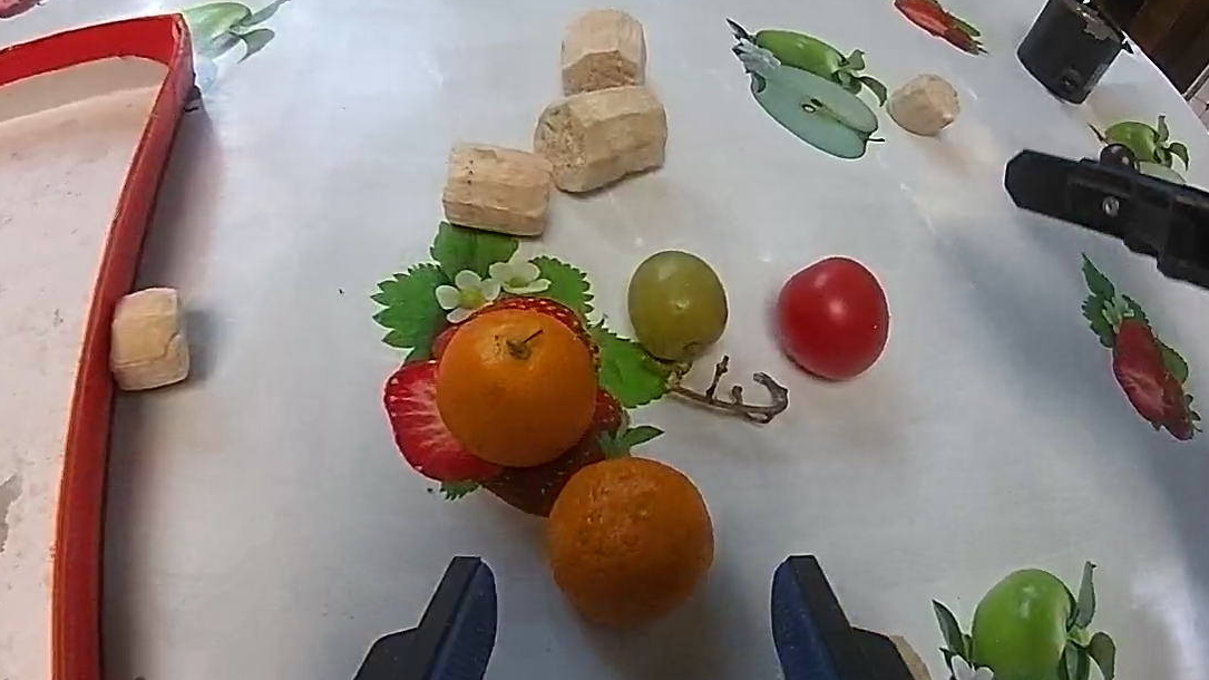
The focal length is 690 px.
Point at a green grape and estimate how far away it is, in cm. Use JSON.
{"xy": [676, 306], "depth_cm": 16.9}
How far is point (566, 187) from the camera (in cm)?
20.0
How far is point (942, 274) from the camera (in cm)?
22.9
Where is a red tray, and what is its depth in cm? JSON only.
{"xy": [80, 447], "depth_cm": 10.9}
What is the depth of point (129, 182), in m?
0.137
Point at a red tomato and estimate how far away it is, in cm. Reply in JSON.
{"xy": [832, 319], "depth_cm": 17.5}
